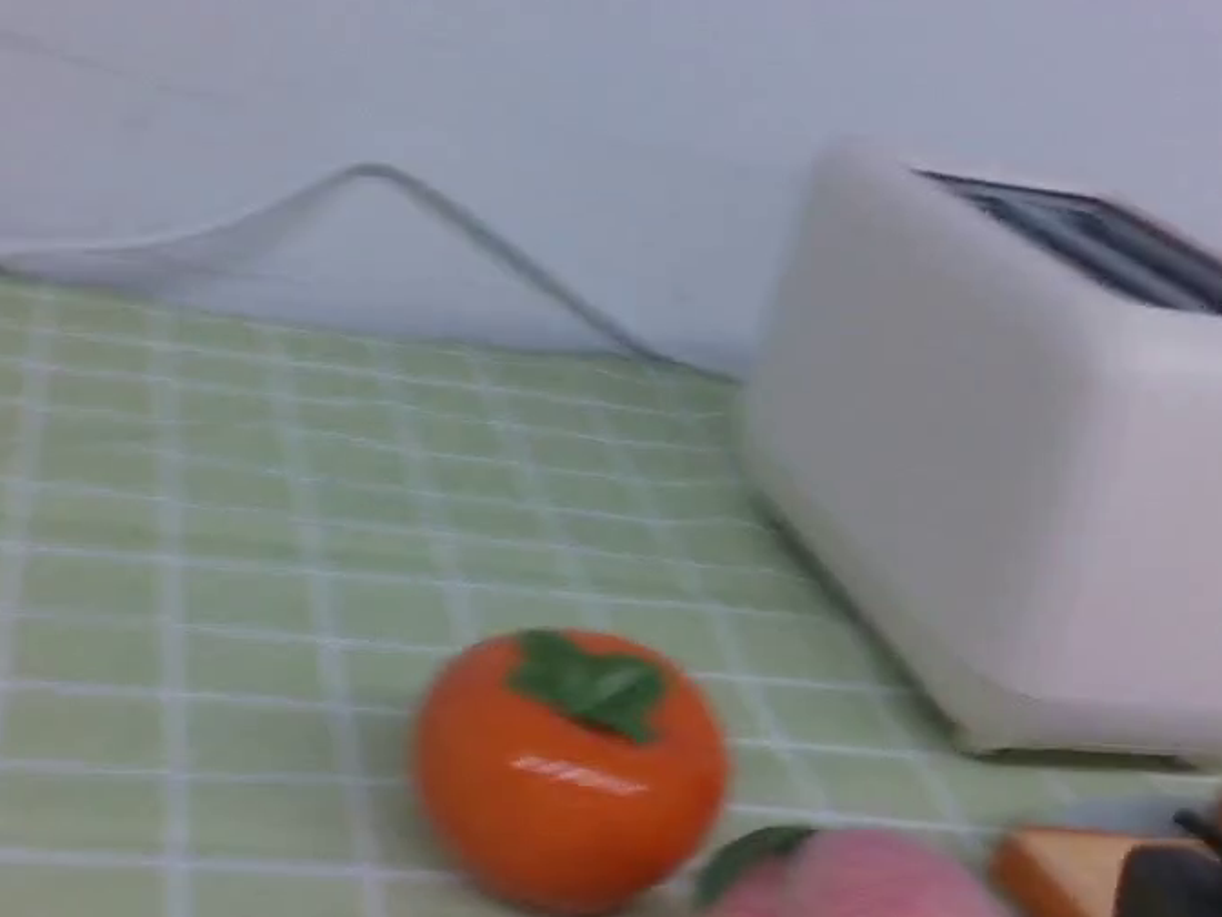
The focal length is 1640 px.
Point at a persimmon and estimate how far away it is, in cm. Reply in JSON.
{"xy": [566, 748], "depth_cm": 40.1}
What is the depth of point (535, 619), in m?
0.566
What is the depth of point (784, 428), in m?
0.660
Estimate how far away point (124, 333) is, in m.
0.710
